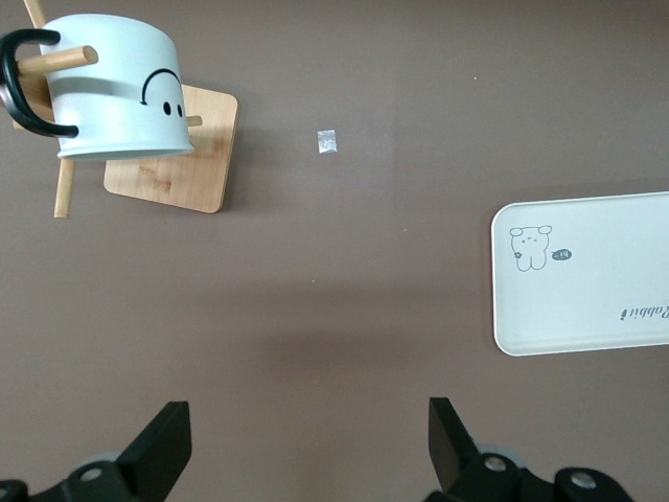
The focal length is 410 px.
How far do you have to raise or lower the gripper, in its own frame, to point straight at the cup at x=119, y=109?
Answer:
0.151 meters up.
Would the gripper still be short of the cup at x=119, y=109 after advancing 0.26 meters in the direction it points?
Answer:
No.
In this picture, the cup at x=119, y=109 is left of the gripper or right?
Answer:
Left.
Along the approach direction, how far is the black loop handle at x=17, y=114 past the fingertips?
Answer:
About 0.096 meters.
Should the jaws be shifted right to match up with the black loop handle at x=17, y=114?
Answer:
No.
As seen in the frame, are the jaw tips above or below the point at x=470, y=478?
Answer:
Above.
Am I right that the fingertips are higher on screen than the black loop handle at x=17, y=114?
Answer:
No.
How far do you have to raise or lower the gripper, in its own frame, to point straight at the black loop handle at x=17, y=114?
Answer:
0.141 meters up.
